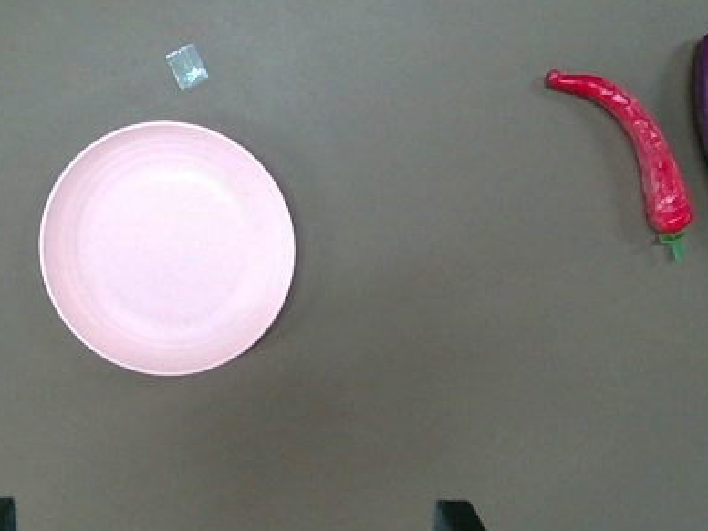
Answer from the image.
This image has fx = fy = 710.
- Point to a curved red chili pepper.
- (659, 172)
- what depth is the pink plate at (168, 249) at
Reply in plain English.
- The depth of the pink plate at (168, 249) is 548 millimetres.
- Are the camera and the point at (241, 241) less than 300 millimetres apart? Write 1 for yes and 0 for no.
- 0
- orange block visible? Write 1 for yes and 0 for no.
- 0
